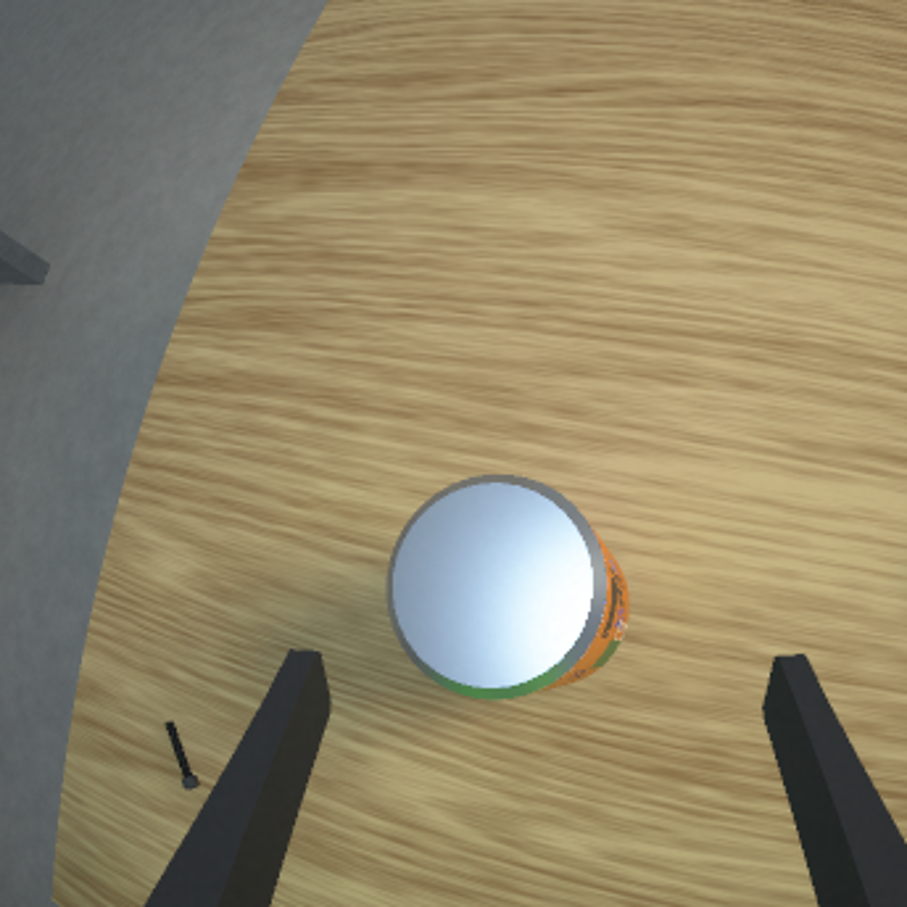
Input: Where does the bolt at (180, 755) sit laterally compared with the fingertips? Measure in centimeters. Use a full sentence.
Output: Centering the tool tip on the bolt at (180, 755) calls for a sideways translation of 20.0 cm left.
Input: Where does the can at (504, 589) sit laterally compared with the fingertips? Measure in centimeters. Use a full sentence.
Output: Centering the tool tip on the can at (504, 589) calls for a sideways translation of 1.4 cm left.
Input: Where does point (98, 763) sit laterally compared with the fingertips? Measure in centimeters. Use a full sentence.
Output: Centering the tool tip on point (98, 763) calls for a sideways translation of 27.0 cm left.
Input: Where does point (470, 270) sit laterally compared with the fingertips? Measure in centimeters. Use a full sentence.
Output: Centering the tool tip on point (470, 270) calls for a sideways translation of 4.4 cm left.
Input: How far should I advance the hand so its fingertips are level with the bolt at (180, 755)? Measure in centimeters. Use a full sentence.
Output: Counting only the direction the gripper points, the bolt at (180, 755) is ahead of the jaw tips by 13.2 cm.
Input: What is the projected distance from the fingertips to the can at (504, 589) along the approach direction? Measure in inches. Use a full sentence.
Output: In the gripper's forward direction, the gap from the tips to the can at (504, 589) measures 3.1 in.
